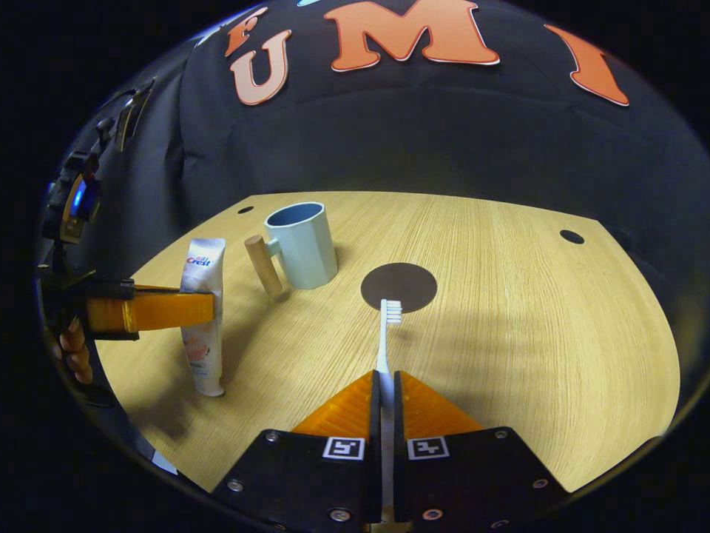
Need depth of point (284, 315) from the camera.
263 millimeters from the camera.
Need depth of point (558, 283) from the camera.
222 millimeters from the camera.
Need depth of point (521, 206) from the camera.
421 millimeters from the camera.
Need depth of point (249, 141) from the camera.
571 millimeters from the camera.
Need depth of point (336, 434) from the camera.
73 millimeters from the camera.
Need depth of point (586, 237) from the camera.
287 millimeters from the camera.
